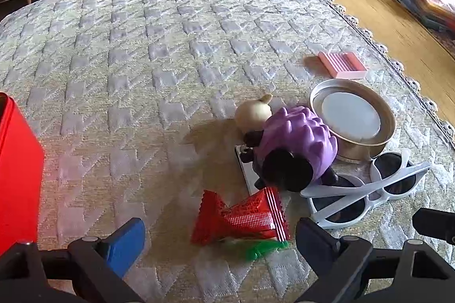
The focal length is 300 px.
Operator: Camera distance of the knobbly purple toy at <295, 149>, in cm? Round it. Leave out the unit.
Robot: 17
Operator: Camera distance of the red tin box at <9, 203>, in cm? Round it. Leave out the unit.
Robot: 14
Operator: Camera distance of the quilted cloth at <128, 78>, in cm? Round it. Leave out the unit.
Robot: 26
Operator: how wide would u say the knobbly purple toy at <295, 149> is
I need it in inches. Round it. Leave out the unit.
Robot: 2
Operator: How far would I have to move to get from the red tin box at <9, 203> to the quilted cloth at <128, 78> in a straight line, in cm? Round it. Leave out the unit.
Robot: 16
